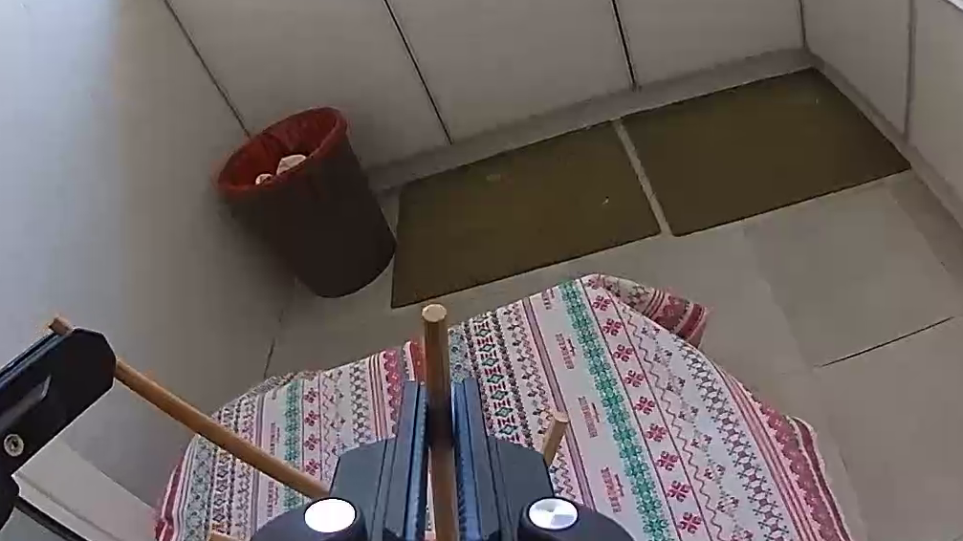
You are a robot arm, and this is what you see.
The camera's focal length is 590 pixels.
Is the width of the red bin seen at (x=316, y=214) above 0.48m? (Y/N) N.
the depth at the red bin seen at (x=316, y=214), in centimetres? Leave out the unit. 100.8
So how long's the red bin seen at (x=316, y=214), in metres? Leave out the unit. 0.369
